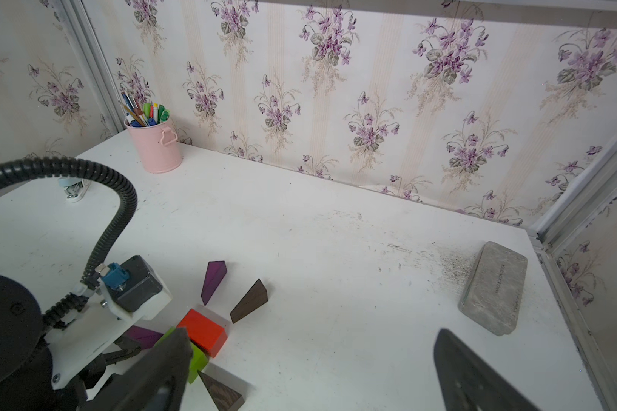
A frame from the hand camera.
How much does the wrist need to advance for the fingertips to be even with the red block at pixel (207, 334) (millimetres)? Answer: 166
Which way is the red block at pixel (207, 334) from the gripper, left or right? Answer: left
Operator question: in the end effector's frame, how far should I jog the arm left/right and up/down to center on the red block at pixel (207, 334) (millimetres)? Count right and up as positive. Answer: (-136, -217)
